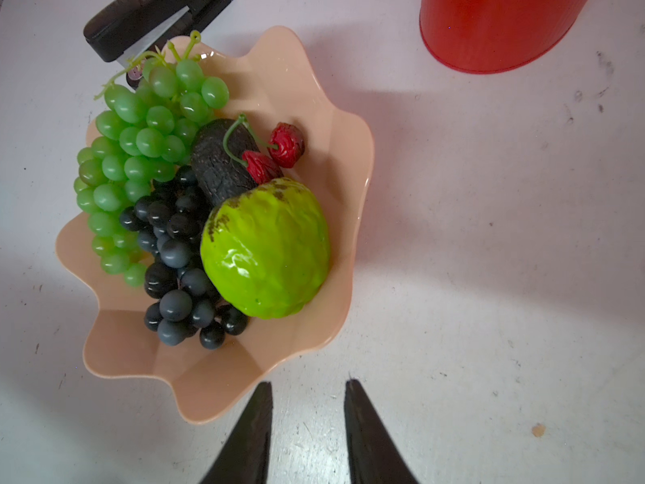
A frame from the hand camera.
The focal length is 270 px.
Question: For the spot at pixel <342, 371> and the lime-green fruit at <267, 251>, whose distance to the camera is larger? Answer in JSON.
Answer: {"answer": "spot at pixel <342, 371>"}

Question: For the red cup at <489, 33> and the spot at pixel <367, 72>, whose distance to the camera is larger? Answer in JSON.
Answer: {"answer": "spot at pixel <367, 72>"}

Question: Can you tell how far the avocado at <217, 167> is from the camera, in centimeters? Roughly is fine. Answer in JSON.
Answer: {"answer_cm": 19}

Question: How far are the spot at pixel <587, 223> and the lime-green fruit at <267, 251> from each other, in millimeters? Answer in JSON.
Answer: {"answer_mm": 199}

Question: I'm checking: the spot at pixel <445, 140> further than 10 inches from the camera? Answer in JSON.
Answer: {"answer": false}

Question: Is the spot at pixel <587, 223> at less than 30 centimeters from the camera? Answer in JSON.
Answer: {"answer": true}

